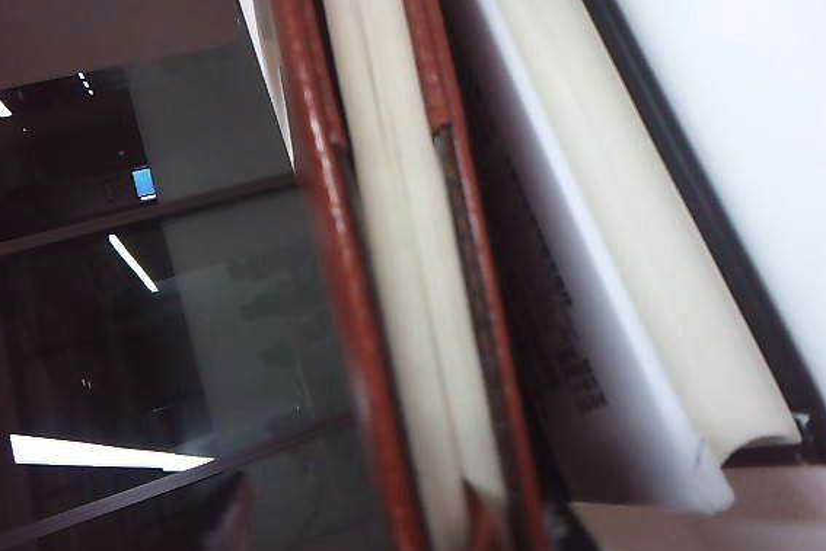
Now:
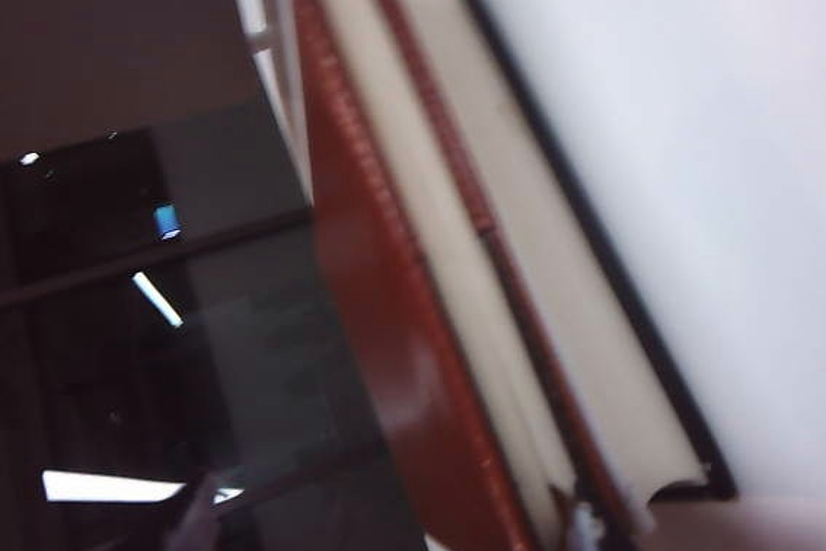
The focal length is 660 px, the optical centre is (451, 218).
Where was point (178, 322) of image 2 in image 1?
[153, 287]
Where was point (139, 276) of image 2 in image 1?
[112, 238]
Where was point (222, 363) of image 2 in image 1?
[197, 330]
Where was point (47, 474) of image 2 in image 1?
[14, 438]
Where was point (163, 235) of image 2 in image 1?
[140, 199]
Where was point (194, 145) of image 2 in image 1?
[174, 106]
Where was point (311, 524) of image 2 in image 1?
[283, 493]
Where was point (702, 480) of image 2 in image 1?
[795, 436]
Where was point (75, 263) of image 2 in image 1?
[47, 223]
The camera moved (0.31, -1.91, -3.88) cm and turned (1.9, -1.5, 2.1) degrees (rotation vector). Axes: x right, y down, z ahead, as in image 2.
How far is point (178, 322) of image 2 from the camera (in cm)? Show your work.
Same point in image 1: (153, 287)
Lens distortion: small
With the camera's turn undone = (153, 287) rotated by (-1.9, 1.5, -2.1) degrees = (175, 319)
Parallax in x = 175 − 178 = -3 px, too small to triangulate
Depth by eye ≈ 296.9 cm
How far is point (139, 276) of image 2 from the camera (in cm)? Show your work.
Same point in image 1: (112, 238)
Lens distortion: small
With the camera's turn undone = (112, 238) rotated by (-1.9, 1.5, -2.1) degrees = (134, 271)
Parallax in x = 134 − 139 = -5 px, too small to triangulate
Depth by eye ≈ 302.7 cm
